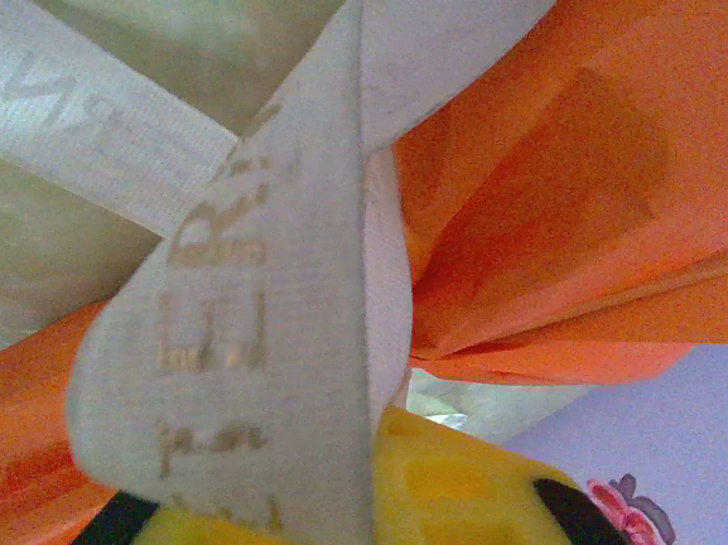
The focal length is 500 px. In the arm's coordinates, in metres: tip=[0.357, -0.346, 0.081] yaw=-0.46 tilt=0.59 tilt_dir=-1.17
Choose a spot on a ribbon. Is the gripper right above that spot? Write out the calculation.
Ribbon: at (258, 317)
Spot straight below the gripper: (246, 189)
Gap right in the image ≈ -0.014 m (as if seen from straight overhead; perspective puts the point's pixel right of the landing spot)
Gap up in the image ≈ 0.043 m (as if seen from straight overhead; perspective puts the point's pixel below the landing spot)
Image right, in the arm's axes = (cos(yaw), sin(yaw)) = (cos(-0.46), sin(-0.46)) = (0.896, -0.444)
Image up, in the arm's axes = (-sin(yaw), cos(yaw)) = (0.444, 0.896)
Move = gap right × image right + gap up × image up = -0.014 × (0.896, -0.444) + 0.043 × (0.444, 0.896) = (0.007, 0.045) m
Target = tip + move = (0.357, -0.346) + (0.007, 0.045) = (0.364, -0.301) m
Length of the move = √(0.007² + 0.045²) = 0.046 m
Lined up (within 0.02 m)? 0.046 ≥ 0.02, so no
